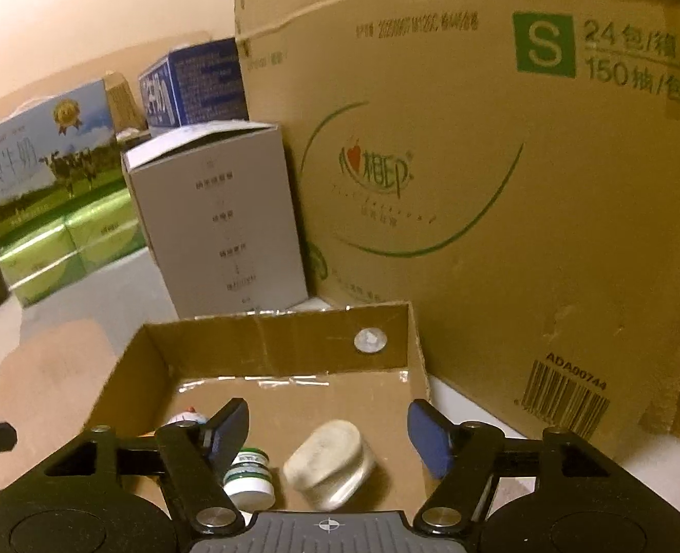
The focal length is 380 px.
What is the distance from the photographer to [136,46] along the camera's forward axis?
132.2 cm

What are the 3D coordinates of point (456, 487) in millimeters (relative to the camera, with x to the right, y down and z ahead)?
(23, 40, 63)

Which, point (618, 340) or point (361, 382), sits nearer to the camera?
point (618, 340)

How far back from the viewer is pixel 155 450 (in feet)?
0.256

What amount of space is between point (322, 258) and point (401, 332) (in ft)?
0.379

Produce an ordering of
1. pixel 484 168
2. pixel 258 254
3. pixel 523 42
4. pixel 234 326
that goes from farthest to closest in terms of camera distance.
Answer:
pixel 258 254
pixel 234 326
pixel 484 168
pixel 523 42

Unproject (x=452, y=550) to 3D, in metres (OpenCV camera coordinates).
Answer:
(0.018, 0.041, 0.046)

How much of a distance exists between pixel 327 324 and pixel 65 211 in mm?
517

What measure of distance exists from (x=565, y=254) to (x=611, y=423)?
0.334 feet

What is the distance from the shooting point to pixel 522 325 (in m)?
0.198

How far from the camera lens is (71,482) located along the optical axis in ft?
0.172

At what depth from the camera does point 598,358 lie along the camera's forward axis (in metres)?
0.162

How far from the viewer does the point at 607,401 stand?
16.4cm

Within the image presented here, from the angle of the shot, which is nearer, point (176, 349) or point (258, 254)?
point (176, 349)

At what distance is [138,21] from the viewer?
1289 millimetres

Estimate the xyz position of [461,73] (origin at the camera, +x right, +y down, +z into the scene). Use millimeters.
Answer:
(59, -101, 163)

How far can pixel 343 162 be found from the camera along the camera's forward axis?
268mm

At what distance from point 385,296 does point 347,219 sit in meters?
0.067

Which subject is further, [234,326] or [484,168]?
[234,326]

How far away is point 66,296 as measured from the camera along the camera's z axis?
1.538 feet

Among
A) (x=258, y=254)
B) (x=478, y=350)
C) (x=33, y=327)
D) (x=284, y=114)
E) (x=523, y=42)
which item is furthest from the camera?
(x=33, y=327)

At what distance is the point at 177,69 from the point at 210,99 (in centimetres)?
5.4

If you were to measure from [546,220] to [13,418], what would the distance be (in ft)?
1.567
